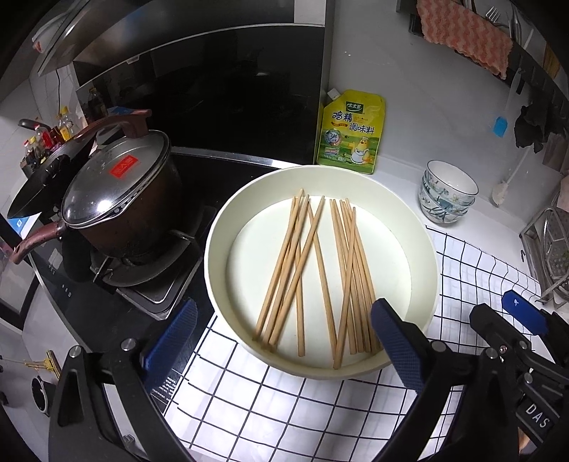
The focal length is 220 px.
I need to know which is nearer the camera, the yellow seasoning pouch @ 350,131 or the lidded dark pot @ 117,184. lidded dark pot
I need to know which is nearer the camera, point 247,281 or the black-and-white checked cloth @ 285,402. black-and-white checked cloth @ 285,402
I need to know which is nearer the camera, point 140,327 or point 446,370. point 446,370
I need to know which is nearer the camera, point 388,285 or point 198,398. point 198,398
Give the depth of the round cream plate @ 215,248 relative to the camera. I need it in inches. Just the number. 10.2
How far off is point 340,320 from whoever took this picture? I need it in inches. Just the number. 9.8
